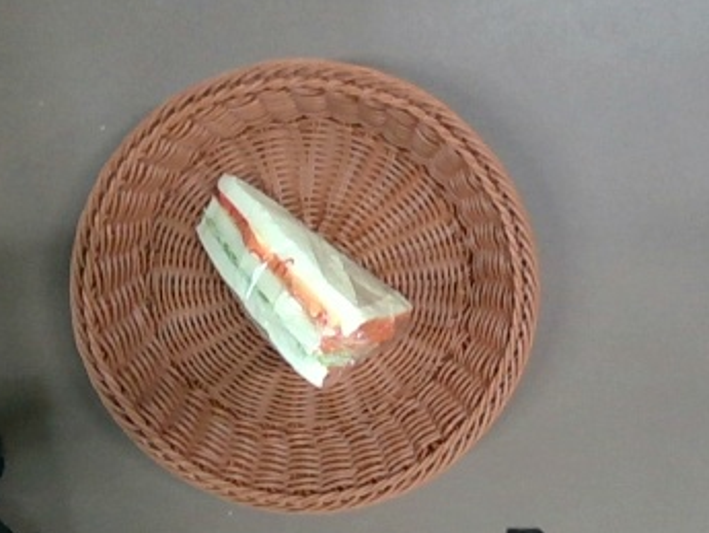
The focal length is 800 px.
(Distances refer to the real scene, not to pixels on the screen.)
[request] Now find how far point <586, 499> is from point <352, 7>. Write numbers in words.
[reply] Three hundred ninety-five millimetres.
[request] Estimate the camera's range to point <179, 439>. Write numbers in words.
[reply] Five hundred thirty-eight millimetres.
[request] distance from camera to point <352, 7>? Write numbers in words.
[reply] Five hundred seventeen millimetres.
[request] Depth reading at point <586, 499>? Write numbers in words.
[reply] Five hundred ninety-nine millimetres.
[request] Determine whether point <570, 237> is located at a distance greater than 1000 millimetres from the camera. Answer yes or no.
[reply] No.
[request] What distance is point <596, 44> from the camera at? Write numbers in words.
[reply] Five hundred twenty-four millimetres.
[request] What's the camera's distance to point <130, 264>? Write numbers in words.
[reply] Five hundred thirty-one millimetres.
